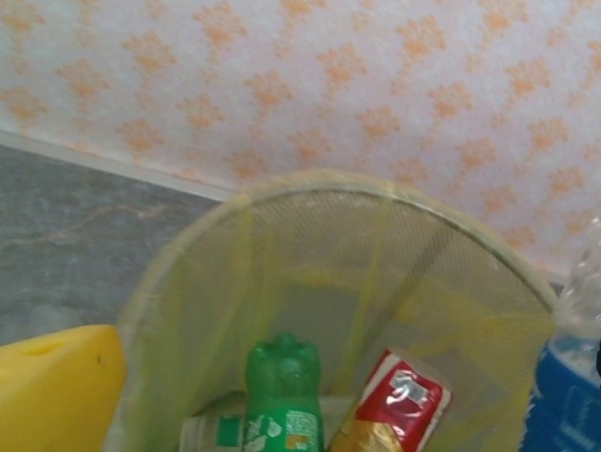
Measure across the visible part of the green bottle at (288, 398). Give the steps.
True size: about 5.3 cm
Edges: (247, 398), (317, 398)
Size in the image = 317 - 247 = 70 px
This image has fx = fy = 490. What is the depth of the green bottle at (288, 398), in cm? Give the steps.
Distance from the camera = focal length * true size / size in the image = 490 * 5.3 / 70 = 37.1 cm
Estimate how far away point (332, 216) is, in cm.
32.5
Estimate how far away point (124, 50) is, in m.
0.56
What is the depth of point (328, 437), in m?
0.41
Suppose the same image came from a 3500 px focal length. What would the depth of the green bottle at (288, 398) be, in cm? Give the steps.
Distance from the camera = focal length * true size / size in the image = 3500 * 5.3 / 70 = 265.0 cm
